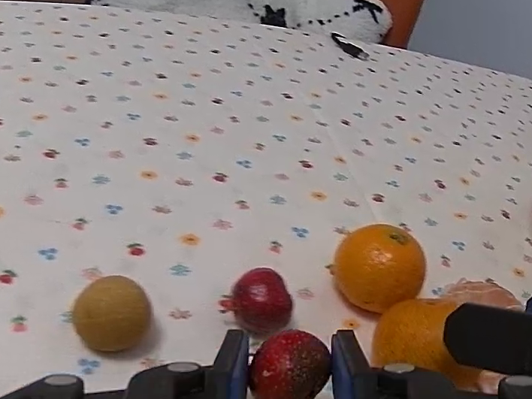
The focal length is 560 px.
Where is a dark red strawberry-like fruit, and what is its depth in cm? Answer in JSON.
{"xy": [289, 371], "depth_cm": 13.2}
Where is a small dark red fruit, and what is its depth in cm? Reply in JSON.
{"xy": [261, 300], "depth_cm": 20.3}
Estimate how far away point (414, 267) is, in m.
0.23
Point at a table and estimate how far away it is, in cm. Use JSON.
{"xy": [149, 131], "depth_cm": 30.8}
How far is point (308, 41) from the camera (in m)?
0.50
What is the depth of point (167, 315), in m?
0.21
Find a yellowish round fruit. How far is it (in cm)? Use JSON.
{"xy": [111, 312], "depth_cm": 17.8}
